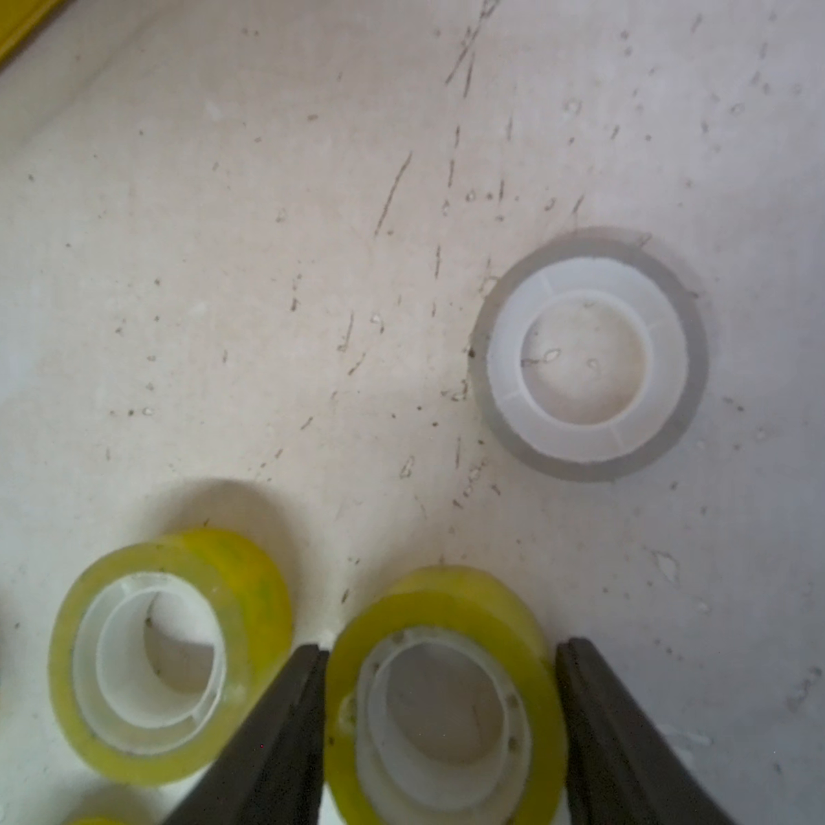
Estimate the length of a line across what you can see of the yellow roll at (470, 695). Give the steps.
Physical span ≈ 4.3 cm
Opposite edges: (326, 695), (557, 695)
Apparent span = 557 - 326 = 231 px
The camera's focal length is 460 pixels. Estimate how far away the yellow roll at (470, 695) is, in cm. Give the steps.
Distance from the camera = focal length × physical span / apparent span = 460 × 4.3 / 231 = 8.6 cm
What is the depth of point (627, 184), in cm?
10.3
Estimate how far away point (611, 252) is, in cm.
9.8
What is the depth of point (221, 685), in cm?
9.3
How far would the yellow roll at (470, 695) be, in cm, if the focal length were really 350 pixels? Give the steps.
Distance from the camera = focal length × physical span / apparent span = 350 × 4.3 / 231 = 6.5 cm
